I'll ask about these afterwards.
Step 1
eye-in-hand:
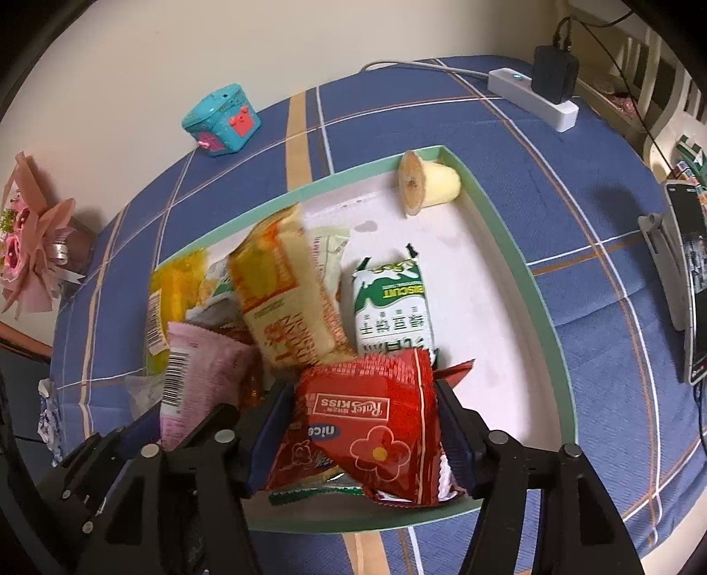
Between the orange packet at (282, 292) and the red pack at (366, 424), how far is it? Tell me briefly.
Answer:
Just about 74 mm.
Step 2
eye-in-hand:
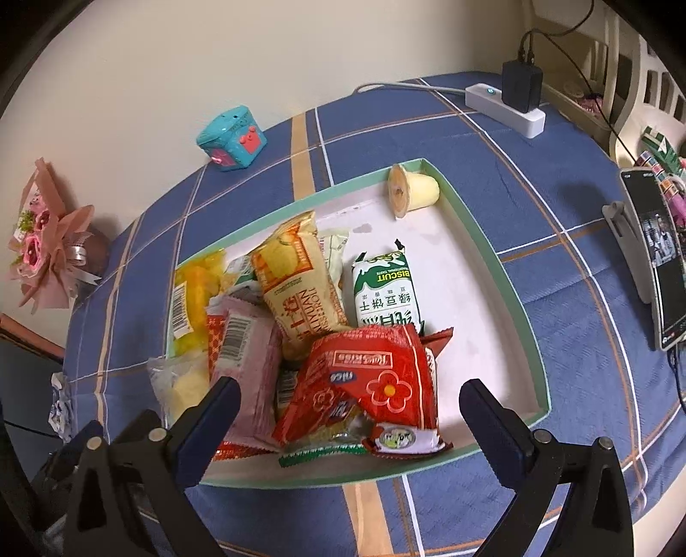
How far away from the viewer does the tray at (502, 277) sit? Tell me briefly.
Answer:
Around 155 mm.
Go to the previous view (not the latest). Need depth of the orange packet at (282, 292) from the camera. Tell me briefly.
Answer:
128 mm from the camera.
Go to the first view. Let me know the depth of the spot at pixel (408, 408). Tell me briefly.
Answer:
96 mm from the camera.
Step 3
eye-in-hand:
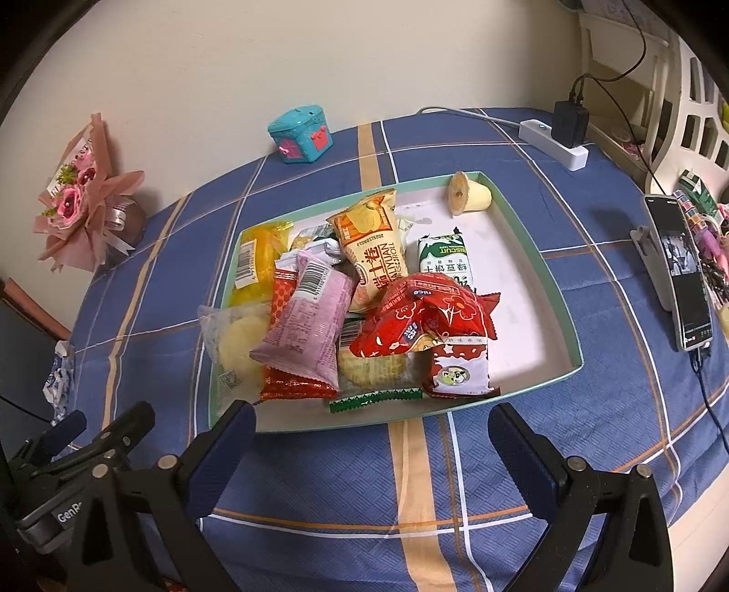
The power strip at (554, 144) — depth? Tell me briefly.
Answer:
Roughly 279 mm from the viewpoint.
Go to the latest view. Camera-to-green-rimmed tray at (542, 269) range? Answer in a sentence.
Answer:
I'd estimate 196 mm.
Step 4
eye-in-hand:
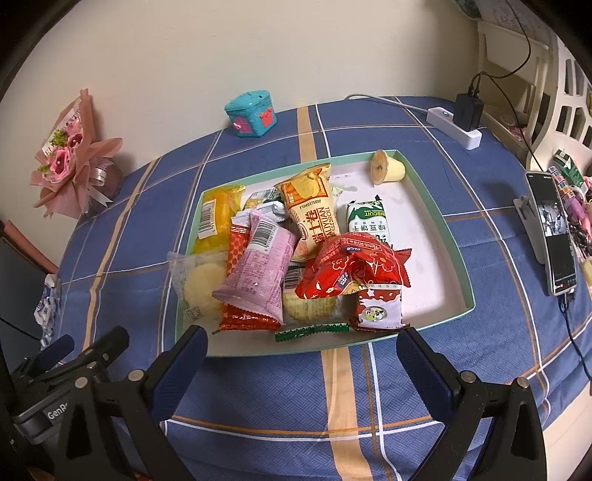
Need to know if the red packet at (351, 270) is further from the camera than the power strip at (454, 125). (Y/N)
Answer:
N
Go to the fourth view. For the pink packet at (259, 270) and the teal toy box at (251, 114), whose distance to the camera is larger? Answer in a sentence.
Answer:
It would be the teal toy box.
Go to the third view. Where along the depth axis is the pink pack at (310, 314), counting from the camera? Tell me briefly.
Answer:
Roughly 183 mm.
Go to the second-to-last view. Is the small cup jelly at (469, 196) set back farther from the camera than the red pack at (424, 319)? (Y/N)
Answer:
Y
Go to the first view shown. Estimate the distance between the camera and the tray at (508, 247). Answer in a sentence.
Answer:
That's 143 mm.
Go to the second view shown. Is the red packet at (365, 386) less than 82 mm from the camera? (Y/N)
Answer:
N
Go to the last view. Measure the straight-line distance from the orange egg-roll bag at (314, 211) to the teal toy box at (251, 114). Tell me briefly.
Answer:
Estimated: 304 mm.
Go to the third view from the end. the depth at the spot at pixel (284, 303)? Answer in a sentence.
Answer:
That's 160 mm.
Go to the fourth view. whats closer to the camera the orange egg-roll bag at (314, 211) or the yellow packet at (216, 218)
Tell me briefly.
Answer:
Closer: the orange egg-roll bag
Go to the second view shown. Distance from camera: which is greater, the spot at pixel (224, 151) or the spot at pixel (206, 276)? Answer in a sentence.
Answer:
The spot at pixel (224, 151) is farther.
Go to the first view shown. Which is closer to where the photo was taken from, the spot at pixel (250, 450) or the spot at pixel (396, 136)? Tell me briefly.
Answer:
The spot at pixel (250, 450), by the look of it.
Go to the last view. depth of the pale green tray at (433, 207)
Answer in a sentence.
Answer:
The depth is 218 mm.
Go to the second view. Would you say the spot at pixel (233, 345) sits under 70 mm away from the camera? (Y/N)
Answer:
N
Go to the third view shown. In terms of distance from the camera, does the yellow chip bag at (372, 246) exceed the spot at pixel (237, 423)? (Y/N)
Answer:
Y
